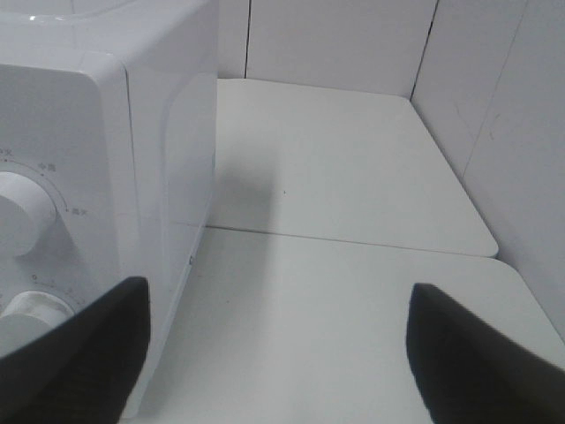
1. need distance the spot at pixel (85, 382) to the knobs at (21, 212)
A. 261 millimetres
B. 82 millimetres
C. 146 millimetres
C. 146 millimetres
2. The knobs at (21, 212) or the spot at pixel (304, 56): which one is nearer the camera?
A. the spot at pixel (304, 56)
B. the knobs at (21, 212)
B. the knobs at (21, 212)
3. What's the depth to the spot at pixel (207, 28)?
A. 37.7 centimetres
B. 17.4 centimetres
A. 37.7 centimetres
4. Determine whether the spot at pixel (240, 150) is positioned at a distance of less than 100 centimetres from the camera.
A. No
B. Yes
B. Yes
